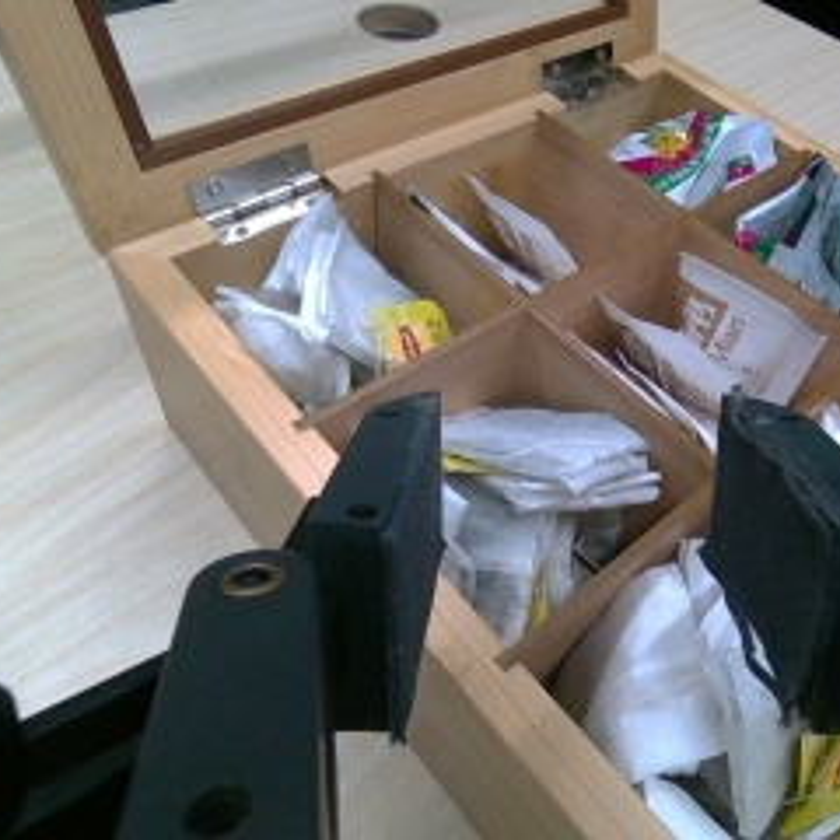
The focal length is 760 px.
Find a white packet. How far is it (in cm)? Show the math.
Location: (309, 369)
Edges: (261, 359), (303, 322)
Apparent span = √((303 − 261)² + (359 − 322)²) = 56 px
Real span ≈ 1.4 cm
Depth = focal length × real span / apparent span = 760 × 1.4 / 56 = 19.0 cm
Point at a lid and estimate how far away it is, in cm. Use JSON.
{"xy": [176, 89], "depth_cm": 38.4}
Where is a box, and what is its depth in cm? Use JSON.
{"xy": [439, 113], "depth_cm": 25.2}
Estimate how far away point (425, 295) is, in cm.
23.5
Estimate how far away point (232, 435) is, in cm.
18.7
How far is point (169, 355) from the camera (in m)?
0.200
